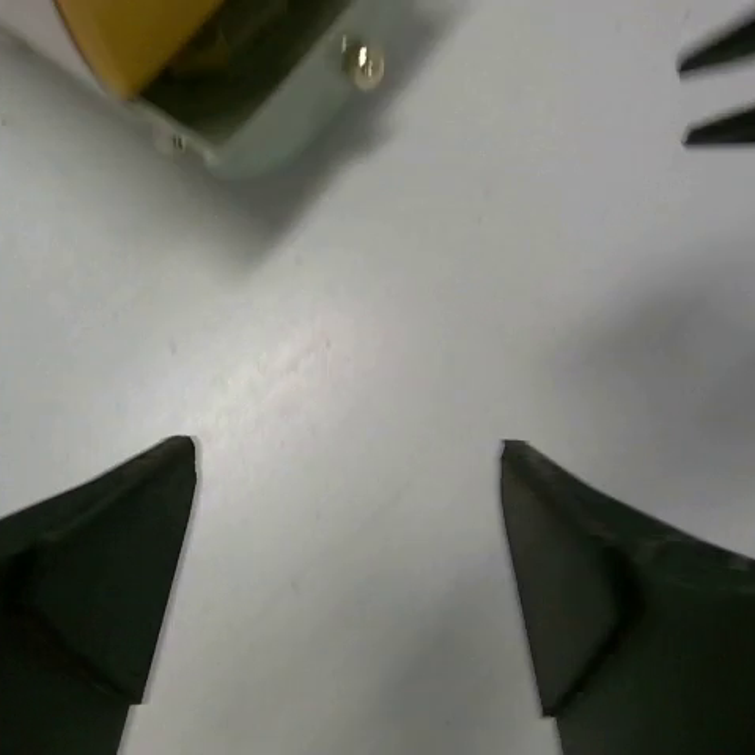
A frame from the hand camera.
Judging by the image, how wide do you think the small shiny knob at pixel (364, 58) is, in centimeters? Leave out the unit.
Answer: 2.3
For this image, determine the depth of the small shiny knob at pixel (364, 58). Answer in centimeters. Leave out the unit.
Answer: 32.8
